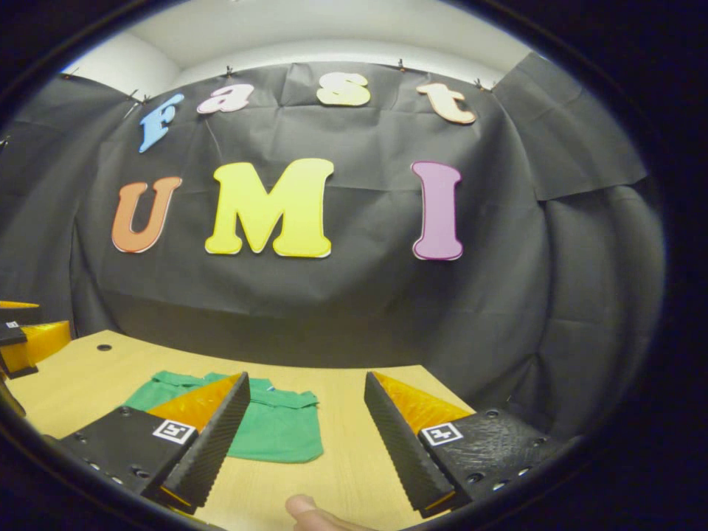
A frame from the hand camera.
(1) What's the range from the camera to the spot at pixel (450, 172) in millimeters?
Solution: About 624 mm.
(2) Please determine whether the spot at pixel (420, 110) is closer to the camera than the spot at pixel (292, 434). Write 1 for yes and 0 for no.
Solution: 0
(3) Guess how far the spot at pixel (380, 298) is from the lens. Give it in millimeters.
Solution: About 607 mm.
